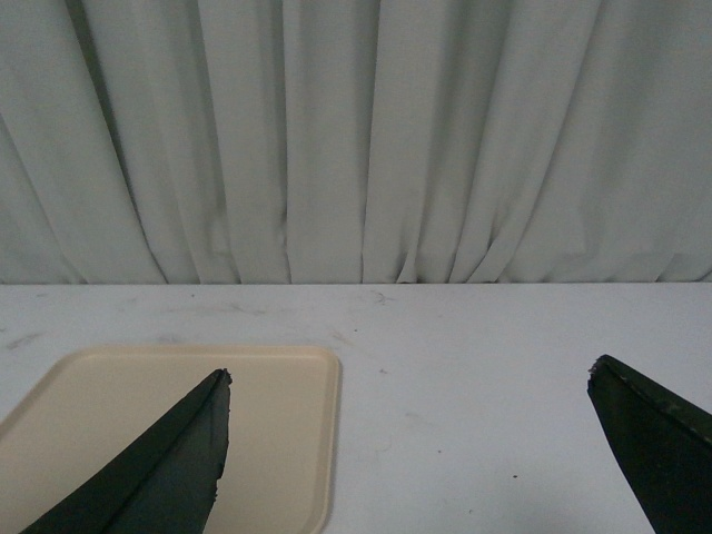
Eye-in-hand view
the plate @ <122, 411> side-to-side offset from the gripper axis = Left: 0.233 meters
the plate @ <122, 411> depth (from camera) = 0.421 meters
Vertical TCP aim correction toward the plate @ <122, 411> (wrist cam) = Down
